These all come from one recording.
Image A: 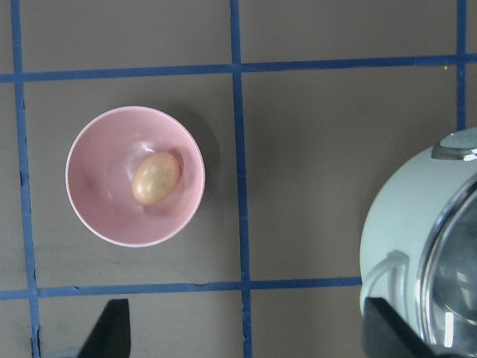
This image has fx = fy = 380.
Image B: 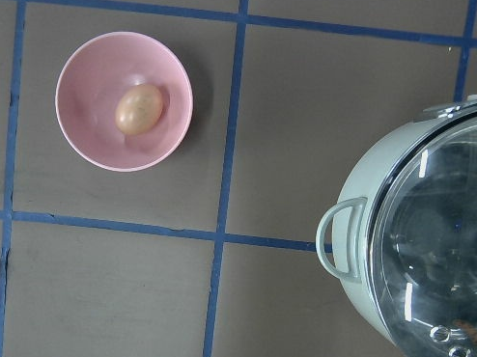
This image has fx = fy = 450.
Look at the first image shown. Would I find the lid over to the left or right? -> Right.
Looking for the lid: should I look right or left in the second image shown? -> Right.
